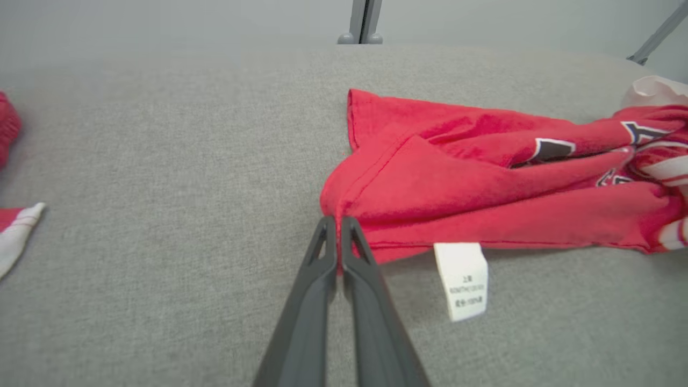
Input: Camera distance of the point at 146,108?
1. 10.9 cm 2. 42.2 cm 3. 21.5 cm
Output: 3.
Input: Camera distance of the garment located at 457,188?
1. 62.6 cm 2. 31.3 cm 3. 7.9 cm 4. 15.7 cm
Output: 4.
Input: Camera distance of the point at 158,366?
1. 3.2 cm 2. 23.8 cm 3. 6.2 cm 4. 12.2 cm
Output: 4.
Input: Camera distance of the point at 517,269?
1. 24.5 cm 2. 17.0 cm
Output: 2.
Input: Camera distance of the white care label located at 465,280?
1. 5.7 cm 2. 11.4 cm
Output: 2.
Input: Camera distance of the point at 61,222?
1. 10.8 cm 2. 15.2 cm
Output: 2.
